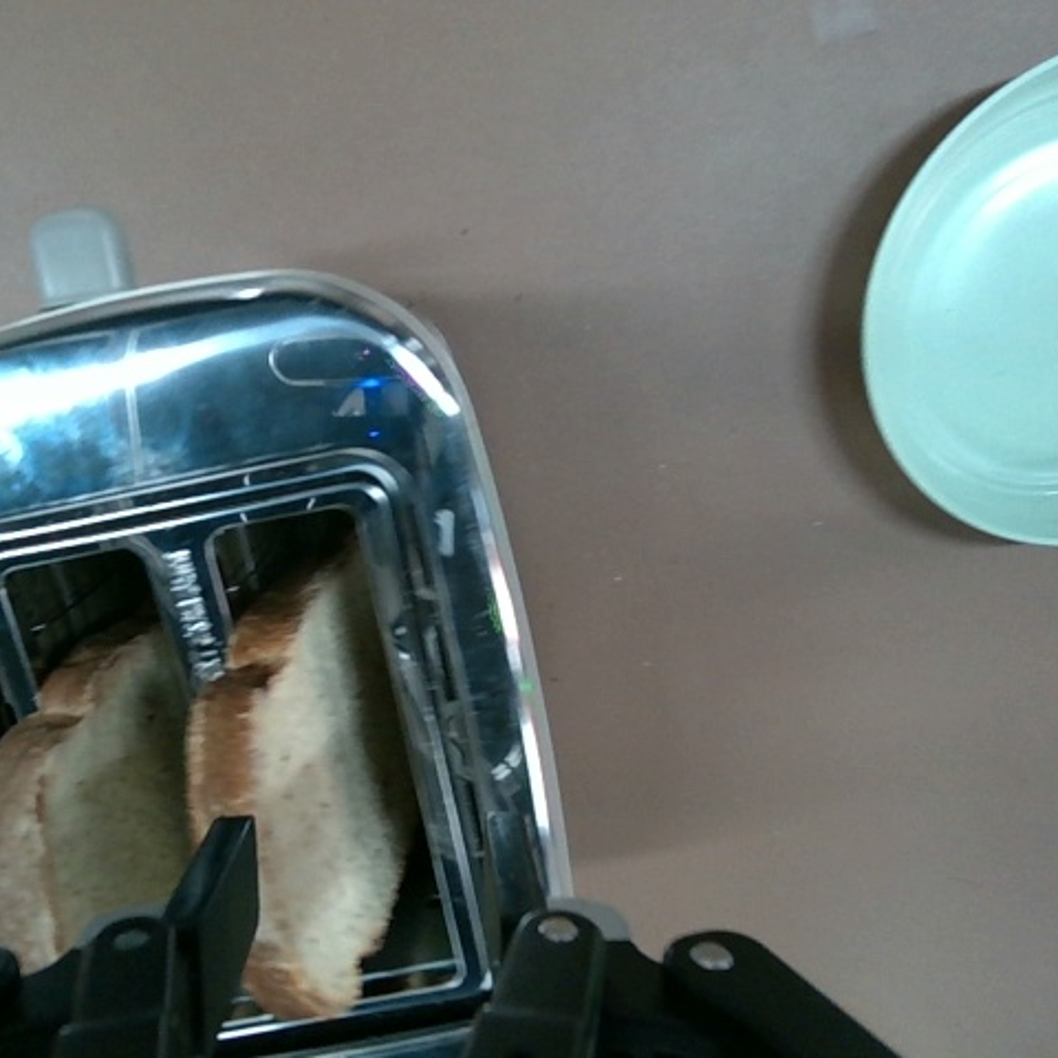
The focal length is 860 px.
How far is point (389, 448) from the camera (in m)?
0.20
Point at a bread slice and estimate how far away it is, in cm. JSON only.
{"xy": [296, 748], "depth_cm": 19.7}
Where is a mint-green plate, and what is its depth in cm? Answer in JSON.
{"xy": [992, 318], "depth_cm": 35.6}
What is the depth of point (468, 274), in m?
0.36
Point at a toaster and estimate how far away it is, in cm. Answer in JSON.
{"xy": [155, 446], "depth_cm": 19.3}
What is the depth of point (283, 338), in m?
0.19
